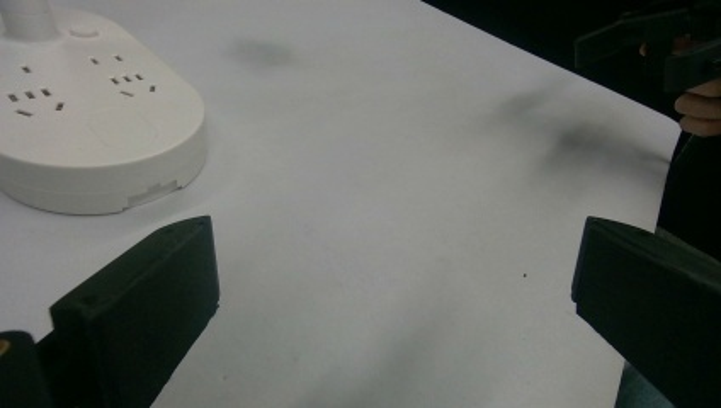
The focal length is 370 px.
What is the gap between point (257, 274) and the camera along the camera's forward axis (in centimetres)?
17.6

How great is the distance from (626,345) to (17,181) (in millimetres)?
219

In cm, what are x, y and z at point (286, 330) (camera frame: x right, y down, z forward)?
(-3.2, 5.5, 16.0)

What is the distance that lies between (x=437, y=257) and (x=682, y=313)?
0.149m

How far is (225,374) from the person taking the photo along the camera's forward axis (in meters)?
0.142

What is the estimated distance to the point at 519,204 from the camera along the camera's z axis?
0.873ft

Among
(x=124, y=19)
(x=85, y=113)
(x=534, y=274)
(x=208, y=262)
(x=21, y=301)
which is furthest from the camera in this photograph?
(x=124, y=19)

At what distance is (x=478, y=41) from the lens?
512 millimetres

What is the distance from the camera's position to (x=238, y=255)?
181mm

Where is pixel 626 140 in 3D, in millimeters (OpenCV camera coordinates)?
(287, -69, 395)

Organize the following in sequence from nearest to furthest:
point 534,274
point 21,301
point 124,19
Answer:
point 21,301
point 534,274
point 124,19

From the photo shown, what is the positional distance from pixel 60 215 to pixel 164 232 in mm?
137

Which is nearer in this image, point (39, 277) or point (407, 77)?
point (39, 277)

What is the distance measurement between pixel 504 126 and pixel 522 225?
135 mm

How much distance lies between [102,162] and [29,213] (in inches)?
1.88

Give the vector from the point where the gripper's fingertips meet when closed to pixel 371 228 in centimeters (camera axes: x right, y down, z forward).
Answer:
(-0.3, 0.7, 10.2)

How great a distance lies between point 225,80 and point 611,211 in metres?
0.321

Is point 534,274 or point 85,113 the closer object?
point 85,113

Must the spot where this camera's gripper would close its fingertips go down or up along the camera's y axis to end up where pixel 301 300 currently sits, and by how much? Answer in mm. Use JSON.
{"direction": "down", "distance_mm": 37}

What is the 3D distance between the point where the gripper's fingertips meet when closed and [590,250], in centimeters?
5.3

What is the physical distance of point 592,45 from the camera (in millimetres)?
309

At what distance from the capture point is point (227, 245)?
18.4cm

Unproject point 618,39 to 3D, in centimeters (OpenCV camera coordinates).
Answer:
(21.4, -13.7, 30.4)

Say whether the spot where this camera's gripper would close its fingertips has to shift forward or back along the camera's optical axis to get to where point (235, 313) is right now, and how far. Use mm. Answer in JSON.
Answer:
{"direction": "forward", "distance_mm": 47}

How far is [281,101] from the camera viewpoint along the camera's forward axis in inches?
11.31

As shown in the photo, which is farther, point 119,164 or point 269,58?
point 269,58

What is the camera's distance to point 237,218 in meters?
0.198
